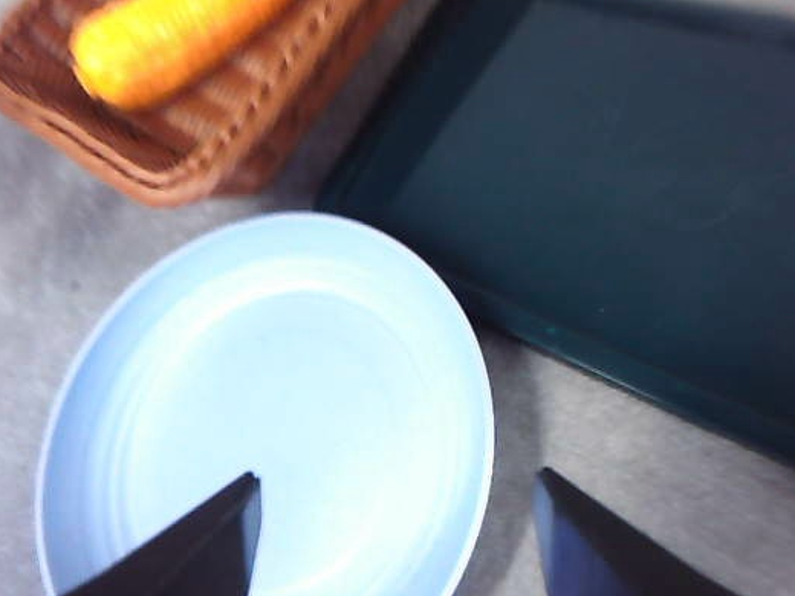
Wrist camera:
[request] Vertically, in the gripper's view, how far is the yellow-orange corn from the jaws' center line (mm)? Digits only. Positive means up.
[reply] 82
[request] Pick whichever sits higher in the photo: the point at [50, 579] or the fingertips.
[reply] the fingertips
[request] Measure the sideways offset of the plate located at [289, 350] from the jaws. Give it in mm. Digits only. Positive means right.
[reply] -48
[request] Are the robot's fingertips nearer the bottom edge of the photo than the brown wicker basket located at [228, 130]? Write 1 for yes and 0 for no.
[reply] 1
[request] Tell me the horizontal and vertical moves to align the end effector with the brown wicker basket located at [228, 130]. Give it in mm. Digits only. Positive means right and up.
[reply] [-69, 45]
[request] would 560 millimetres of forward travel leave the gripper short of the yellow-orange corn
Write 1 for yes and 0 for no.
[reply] 0
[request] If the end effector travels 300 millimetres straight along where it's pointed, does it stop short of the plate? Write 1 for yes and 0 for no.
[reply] 0
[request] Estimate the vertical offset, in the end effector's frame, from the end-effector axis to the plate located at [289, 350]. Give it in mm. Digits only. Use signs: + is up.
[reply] -49
